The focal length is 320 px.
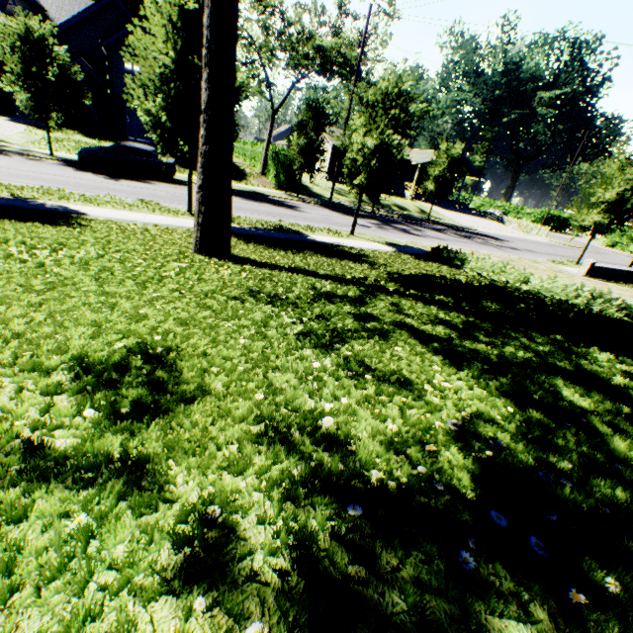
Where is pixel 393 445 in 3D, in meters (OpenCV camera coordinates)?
(0.51, 0.85, 2.09)

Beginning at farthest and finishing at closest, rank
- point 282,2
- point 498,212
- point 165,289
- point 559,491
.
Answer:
point 498,212, point 282,2, point 165,289, point 559,491

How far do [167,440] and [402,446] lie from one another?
57.8 inches

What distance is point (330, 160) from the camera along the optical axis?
40.6 m

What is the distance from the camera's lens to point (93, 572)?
1.25m

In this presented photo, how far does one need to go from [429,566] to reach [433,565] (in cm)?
2

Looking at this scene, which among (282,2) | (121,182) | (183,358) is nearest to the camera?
(183,358)

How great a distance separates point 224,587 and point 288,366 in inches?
65.8

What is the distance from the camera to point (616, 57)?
199 ft

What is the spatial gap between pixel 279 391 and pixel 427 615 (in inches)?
61.6

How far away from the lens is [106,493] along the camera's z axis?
150 centimetres

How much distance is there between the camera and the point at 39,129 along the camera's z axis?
2525cm

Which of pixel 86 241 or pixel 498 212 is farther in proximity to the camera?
pixel 498 212

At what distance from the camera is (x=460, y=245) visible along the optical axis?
760 inches

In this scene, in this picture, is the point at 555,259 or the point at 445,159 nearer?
the point at 555,259

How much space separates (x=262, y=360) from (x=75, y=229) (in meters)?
7.26

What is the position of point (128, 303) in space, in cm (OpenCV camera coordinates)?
(-222, -16, 373)

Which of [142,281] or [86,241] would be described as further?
[86,241]

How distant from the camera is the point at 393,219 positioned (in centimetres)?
2514

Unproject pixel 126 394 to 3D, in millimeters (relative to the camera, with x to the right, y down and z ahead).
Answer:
(-1332, 543, 2215)

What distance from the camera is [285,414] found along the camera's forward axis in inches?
87.7

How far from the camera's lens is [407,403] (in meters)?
2.58

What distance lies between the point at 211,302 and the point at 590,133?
93232mm
